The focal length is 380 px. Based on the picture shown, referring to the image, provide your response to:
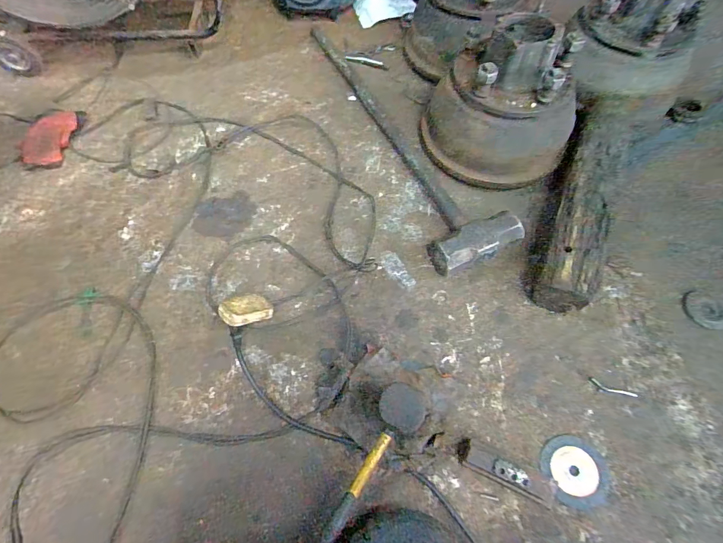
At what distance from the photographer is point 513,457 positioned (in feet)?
2.015

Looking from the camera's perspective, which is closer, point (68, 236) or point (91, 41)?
point (68, 236)

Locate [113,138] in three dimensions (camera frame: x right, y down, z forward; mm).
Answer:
(-617, -330, 957)

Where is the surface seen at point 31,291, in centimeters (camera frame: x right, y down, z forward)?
(-65.3, 4.1, 76.1)

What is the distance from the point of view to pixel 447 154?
84.9 centimetres

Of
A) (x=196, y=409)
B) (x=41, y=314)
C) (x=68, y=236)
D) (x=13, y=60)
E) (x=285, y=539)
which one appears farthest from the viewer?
(x=13, y=60)

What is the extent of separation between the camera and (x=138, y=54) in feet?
3.633

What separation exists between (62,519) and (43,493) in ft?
0.180

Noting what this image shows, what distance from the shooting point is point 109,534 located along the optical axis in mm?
577

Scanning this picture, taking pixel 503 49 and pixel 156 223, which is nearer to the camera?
pixel 503 49

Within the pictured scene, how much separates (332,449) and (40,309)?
0.626 metres

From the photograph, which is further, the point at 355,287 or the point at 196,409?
the point at 355,287

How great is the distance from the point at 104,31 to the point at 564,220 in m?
1.296

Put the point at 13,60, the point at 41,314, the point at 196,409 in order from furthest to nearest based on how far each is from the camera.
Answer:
the point at 13,60 > the point at 41,314 > the point at 196,409

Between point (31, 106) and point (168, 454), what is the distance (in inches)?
38.24

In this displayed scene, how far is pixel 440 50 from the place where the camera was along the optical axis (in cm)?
95.8

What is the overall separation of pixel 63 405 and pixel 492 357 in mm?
753

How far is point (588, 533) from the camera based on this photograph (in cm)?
58.3

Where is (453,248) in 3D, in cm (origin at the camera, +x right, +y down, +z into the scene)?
(17.2, -4.3, 71.7)

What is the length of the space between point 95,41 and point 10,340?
867 millimetres

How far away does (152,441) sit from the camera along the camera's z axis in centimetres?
63.4

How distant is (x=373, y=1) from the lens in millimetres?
1205

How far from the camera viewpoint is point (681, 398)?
68.8 cm
